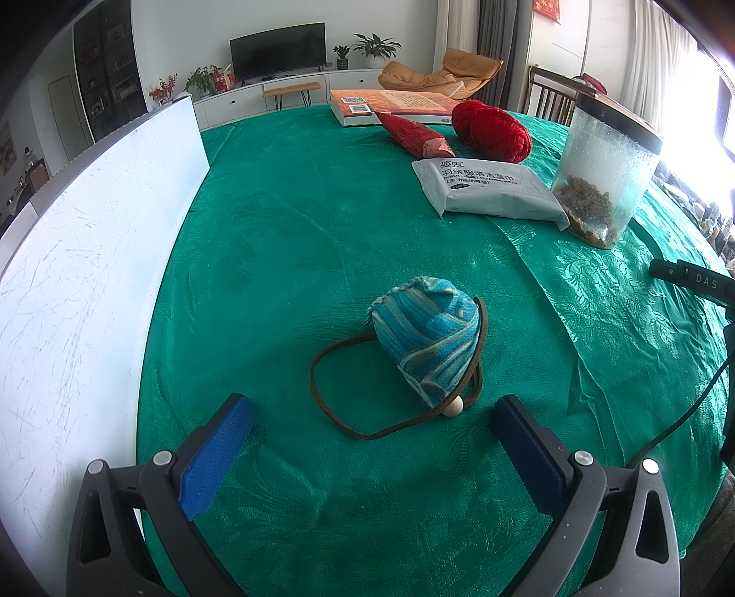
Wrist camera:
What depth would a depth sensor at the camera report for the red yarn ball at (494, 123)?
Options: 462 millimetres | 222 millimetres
222 millimetres
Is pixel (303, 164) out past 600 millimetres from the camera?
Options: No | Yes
No
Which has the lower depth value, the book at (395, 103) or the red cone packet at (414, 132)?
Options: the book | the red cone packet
the red cone packet
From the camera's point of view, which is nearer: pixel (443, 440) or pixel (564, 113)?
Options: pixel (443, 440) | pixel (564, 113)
pixel (443, 440)
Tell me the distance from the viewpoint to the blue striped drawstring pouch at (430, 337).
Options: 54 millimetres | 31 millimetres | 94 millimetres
94 millimetres
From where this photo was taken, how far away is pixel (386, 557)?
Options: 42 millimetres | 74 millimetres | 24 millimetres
74 millimetres
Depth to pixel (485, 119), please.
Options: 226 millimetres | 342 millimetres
226 millimetres
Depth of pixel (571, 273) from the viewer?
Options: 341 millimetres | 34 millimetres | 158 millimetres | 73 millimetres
158 millimetres
